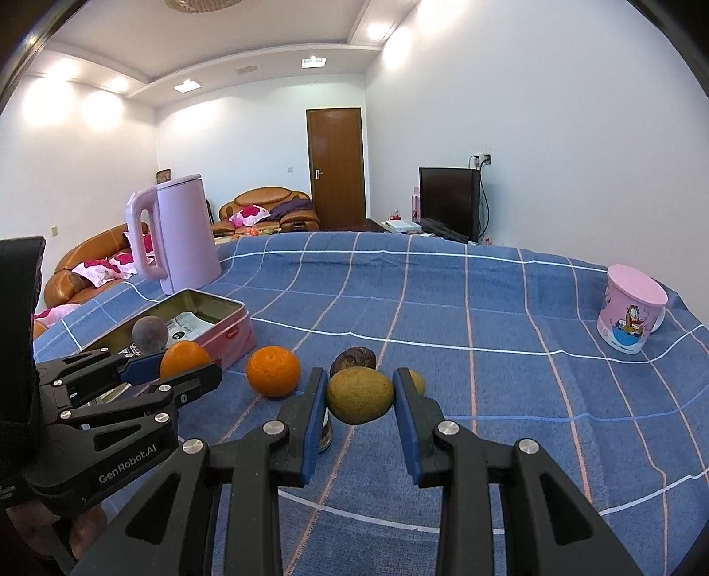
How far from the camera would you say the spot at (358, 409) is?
104 millimeters
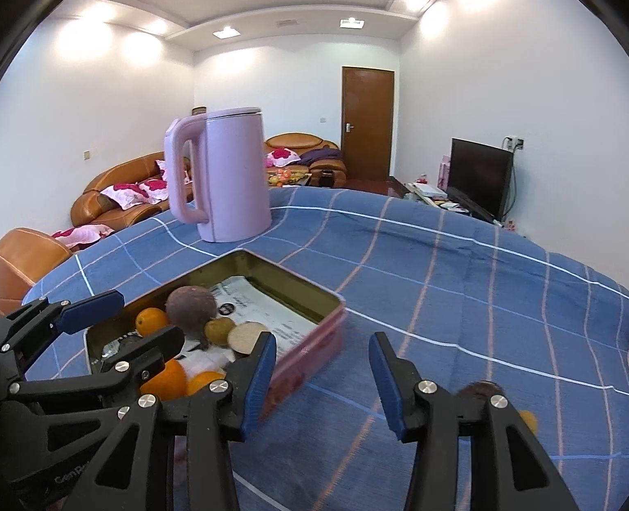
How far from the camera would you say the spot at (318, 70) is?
3323 millimeters
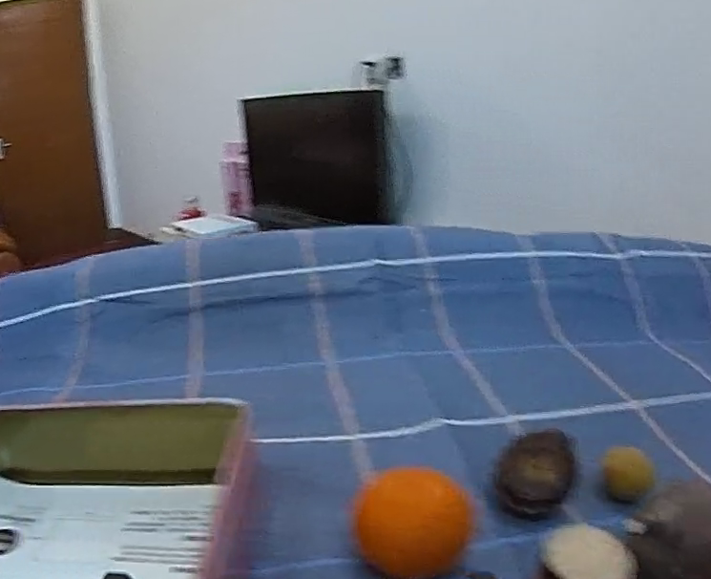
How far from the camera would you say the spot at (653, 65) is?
1114 millimeters
